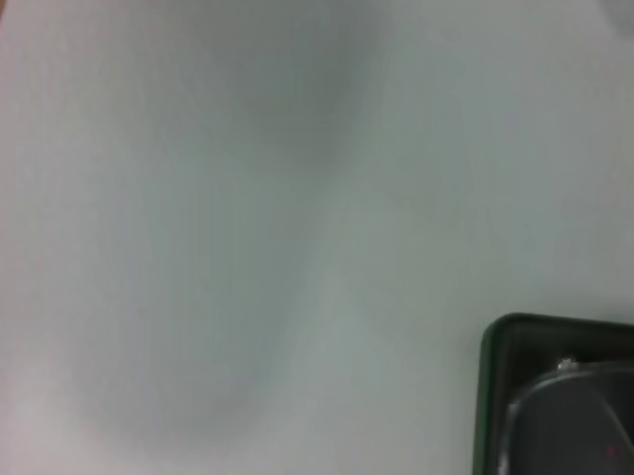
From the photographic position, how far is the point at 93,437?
245mm

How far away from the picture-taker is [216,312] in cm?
25.4

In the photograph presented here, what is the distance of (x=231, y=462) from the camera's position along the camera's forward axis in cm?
24.4

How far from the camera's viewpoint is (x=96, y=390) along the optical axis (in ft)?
0.812

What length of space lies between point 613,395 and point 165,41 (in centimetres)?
18.5

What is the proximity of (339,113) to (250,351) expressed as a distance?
8.5cm

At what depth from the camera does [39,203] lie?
0.852 ft

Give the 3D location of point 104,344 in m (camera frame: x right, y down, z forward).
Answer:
(-0.066, 0.034, 0.251)

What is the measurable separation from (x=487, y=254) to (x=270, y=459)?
0.315ft

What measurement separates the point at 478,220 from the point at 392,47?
67mm

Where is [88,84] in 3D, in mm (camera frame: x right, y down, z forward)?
(-75, -50, 269)

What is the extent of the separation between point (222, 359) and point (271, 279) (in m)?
0.030

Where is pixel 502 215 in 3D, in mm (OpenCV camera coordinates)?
(62, -7, 262)

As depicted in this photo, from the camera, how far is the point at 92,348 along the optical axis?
0.250 metres

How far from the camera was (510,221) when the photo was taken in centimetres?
26.2

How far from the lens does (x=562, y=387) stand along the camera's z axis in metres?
0.237

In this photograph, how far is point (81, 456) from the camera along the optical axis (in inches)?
9.58

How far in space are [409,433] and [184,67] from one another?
0.142m
